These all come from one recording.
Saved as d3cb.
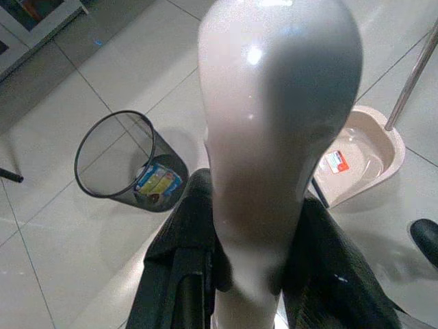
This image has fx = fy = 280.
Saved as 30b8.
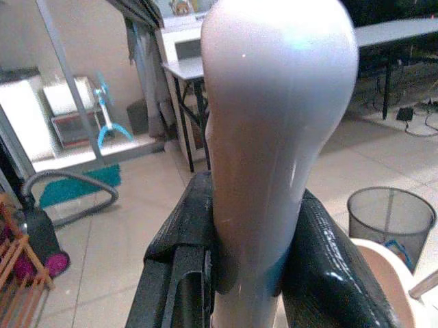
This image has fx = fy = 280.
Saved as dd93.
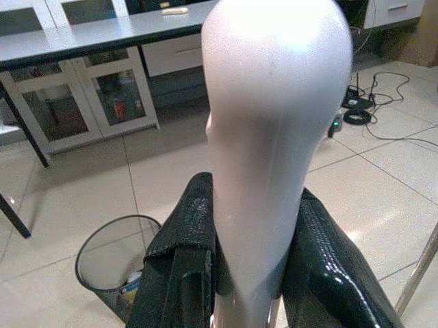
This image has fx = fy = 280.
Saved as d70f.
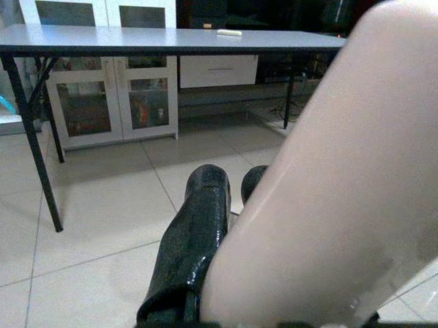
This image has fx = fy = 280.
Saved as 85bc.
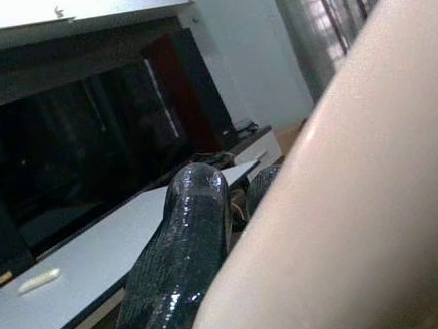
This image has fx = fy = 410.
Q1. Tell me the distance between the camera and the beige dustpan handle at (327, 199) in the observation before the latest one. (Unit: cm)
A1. 5.5 cm

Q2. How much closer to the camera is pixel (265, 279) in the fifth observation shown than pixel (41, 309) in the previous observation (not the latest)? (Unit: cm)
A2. 70.1 cm

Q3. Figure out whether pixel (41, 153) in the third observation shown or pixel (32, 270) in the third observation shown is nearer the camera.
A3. pixel (32, 270) in the third observation shown

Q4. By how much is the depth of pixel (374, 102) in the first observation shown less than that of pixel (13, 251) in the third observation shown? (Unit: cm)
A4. 28.2 cm

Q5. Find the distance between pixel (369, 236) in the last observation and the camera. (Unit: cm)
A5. 6.2 cm

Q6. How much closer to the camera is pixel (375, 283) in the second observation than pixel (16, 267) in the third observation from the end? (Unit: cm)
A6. 93.7 cm

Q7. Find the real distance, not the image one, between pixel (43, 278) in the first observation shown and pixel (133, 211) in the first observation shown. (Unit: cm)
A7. 35.1 cm

